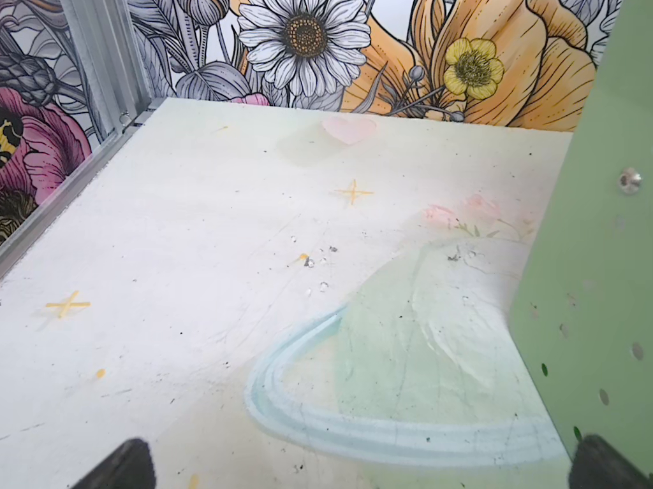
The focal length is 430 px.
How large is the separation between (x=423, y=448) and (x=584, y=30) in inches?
14.67

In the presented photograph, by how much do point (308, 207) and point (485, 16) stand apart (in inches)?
9.40

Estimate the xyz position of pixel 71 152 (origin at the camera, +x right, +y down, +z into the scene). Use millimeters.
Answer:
(-238, -83, 426)

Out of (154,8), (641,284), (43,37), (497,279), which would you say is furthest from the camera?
(154,8)

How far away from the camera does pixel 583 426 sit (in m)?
0.178

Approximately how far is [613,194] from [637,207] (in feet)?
0.042

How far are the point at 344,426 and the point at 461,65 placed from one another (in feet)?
1.117

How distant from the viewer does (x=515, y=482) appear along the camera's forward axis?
0.189m

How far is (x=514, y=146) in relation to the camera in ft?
1.253

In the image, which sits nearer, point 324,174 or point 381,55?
point 324,174

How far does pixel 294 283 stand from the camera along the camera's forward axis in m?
0.273

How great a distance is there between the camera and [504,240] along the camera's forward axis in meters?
0.296

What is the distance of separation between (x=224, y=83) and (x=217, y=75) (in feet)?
0.033

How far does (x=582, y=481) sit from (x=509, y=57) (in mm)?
391

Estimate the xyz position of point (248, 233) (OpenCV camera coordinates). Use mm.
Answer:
(-53, -8, 306)

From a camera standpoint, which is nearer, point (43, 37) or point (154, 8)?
point (43, 37)

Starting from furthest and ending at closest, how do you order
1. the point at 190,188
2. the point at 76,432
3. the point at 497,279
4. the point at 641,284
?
the point at 190,188, the point at 497,279, the point at 76,432, the point at 641,284

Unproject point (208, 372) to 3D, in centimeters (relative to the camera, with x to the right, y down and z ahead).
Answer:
(-5.9, 6.1, 23.2)

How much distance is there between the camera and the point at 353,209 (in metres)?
0.322

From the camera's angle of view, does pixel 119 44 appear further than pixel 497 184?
Yes

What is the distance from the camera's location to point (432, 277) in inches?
10.76

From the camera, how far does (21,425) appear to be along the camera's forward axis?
216mm

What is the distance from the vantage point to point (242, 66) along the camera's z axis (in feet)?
1.471
